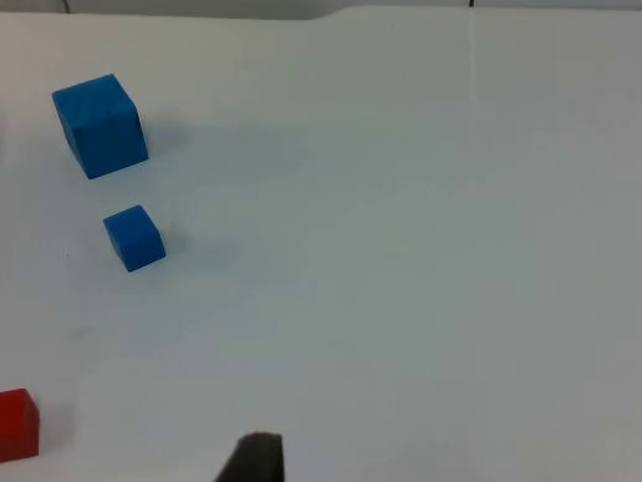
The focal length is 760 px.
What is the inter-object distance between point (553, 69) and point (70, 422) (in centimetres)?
49.5

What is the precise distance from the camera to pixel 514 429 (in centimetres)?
43.5

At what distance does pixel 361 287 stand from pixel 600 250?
0.169m

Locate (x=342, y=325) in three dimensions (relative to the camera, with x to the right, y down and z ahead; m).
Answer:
(0.014, 0.055, 0.487)

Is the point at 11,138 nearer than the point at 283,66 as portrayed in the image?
Yes

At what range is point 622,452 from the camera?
42.4 centimetres

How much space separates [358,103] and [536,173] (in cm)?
16.1

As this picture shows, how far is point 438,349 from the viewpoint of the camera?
0.474 metres

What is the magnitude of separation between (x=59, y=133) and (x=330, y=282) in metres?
0.272

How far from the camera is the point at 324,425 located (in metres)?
0.438

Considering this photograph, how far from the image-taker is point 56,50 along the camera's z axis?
2.321ft

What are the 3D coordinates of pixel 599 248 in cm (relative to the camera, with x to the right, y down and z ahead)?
(19.3, 0.5, 53.2)

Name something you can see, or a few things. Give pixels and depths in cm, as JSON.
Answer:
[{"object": "red block", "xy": [4, 427], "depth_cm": 40.8}, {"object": "small blue block", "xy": [136, 238], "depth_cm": 50.7}, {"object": "large blue block", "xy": [101, 125], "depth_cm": 55.3}]

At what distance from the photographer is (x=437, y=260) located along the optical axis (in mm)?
525

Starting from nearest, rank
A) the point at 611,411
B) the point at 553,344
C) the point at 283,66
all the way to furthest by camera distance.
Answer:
the point at 611,411, the point at 553,344, the point at 283,66

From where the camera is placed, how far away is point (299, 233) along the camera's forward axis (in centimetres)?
54.5

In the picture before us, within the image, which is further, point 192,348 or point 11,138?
point 11,138

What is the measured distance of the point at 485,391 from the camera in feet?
1.485
